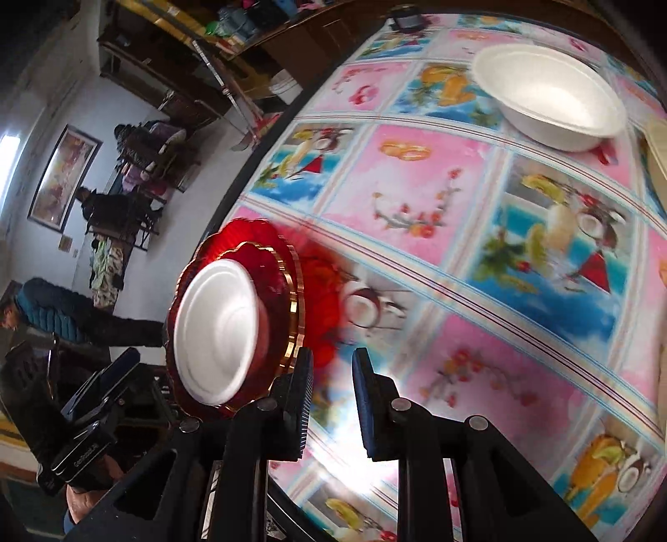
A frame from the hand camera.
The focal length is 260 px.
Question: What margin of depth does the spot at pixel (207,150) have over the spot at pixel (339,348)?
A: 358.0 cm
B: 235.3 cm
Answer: B

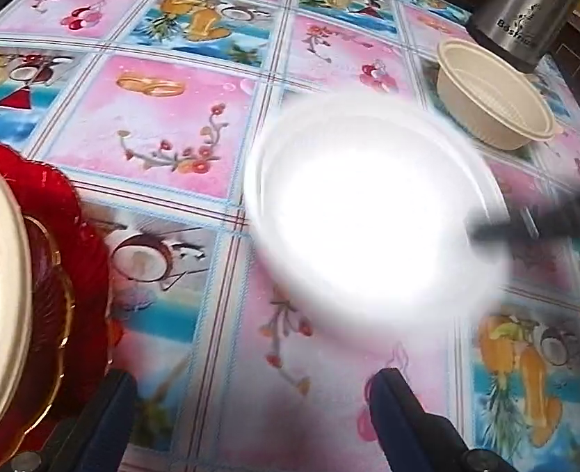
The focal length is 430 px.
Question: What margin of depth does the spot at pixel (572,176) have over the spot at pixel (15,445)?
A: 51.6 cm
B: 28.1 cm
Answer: B

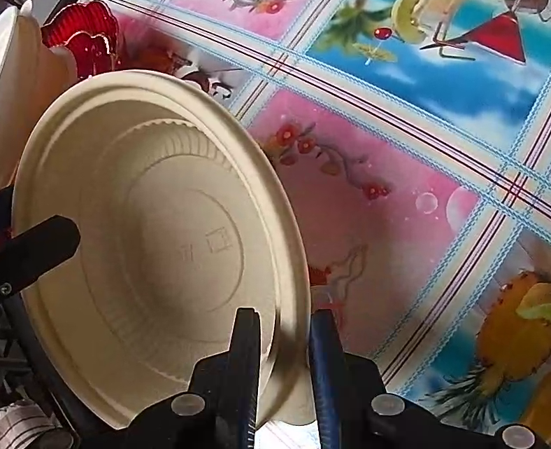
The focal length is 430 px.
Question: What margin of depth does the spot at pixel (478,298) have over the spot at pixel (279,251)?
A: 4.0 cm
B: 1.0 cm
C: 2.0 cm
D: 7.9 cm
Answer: A

